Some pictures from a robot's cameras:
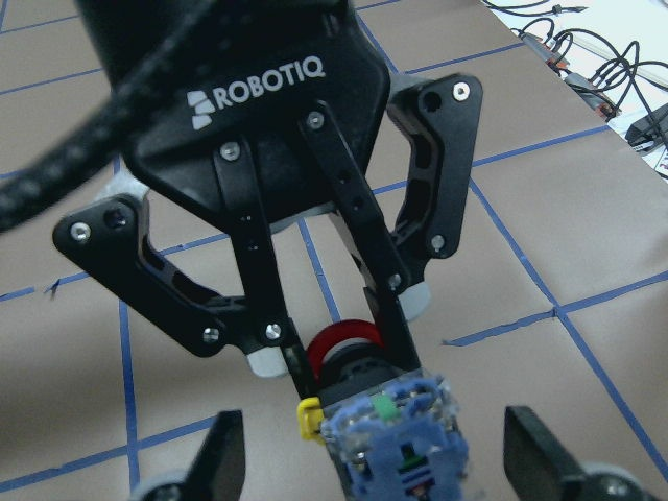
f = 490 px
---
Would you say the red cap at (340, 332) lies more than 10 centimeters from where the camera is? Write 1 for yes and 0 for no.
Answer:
1
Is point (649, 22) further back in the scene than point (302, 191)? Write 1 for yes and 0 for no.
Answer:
1
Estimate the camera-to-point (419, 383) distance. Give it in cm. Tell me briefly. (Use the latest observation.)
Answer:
13.7 centimeters from the camera.
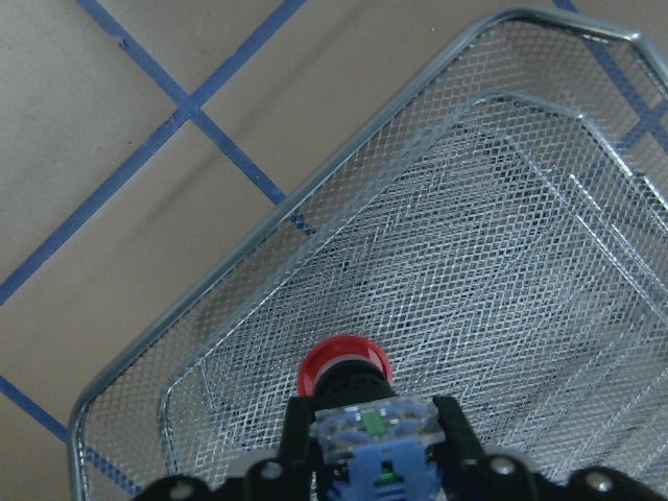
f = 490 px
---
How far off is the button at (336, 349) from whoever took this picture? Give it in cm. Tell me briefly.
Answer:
19.5 centimeters from the camera.
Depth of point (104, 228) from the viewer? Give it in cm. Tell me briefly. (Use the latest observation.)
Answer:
Estimated at 33.5 centimeters.
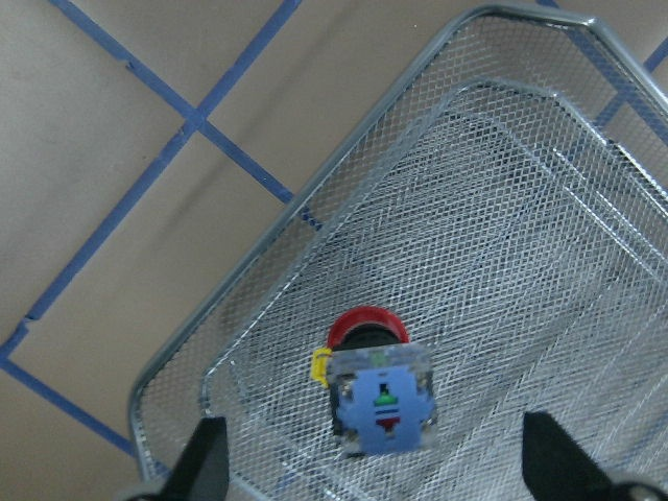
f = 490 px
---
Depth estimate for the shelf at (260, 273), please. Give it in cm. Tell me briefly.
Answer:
I'd estimate 37.4 centimeters.
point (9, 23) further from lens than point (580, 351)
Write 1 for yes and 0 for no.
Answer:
0
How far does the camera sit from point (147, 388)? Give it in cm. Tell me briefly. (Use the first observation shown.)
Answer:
It's about 52.5 centimeters away.
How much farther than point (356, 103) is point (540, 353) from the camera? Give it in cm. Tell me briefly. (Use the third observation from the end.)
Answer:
37.0 centimeters more distance.
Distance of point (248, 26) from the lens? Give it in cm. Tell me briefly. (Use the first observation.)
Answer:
I'd say 11.8 centimeters.
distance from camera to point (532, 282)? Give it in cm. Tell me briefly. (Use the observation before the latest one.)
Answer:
I'd estimate 34.1 centimeters.
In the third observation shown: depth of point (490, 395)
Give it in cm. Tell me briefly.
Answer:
38.5 centimeters or so.
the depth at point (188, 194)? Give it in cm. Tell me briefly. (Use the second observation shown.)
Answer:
33.6 centimeters from the camera.
